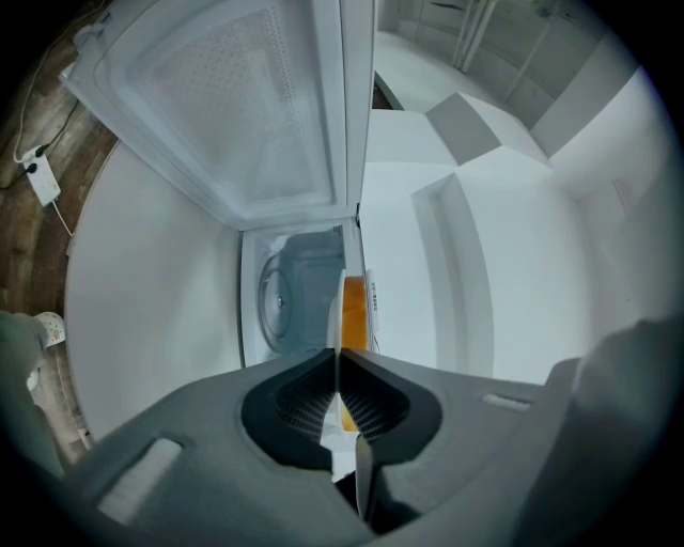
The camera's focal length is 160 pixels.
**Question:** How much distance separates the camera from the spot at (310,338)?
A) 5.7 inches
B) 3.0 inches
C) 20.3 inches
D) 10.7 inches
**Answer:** C

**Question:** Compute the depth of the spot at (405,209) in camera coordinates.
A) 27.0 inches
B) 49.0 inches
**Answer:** A

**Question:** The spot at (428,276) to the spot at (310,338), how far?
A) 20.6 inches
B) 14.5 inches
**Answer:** A

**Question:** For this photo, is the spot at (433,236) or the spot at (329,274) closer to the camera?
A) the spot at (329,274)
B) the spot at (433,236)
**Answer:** A

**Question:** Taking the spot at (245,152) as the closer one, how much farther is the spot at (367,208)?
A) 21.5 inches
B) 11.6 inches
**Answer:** A

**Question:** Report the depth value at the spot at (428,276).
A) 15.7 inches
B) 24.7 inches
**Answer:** B

